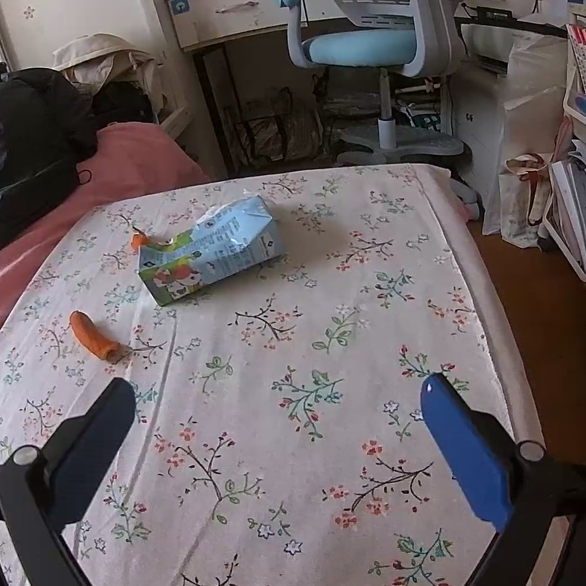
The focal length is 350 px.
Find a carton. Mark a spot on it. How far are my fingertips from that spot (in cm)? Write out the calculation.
Where the fingertips would meet: pixel (280, 379), depth ≈ 12.9 cm
Carton: pixel (210, 250), depth ≈ 28.8 cm
Ahead = object depth − fingertip depth = 28.8 − 12.9 = 15.9 cm
Right of the fingertips ≈ -5.7 cm
Down from the fingertips ≈ -6.3 cm
Straight-line distance = √(ahead² + right² + down²) = √(15.9² + (-5.7)² + (-6.3)²) = 18.0 cm
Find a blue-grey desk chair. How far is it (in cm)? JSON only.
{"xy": [370, 12], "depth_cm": 57.2}
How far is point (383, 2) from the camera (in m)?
0.550
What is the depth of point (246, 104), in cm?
142.8
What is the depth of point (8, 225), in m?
0.402
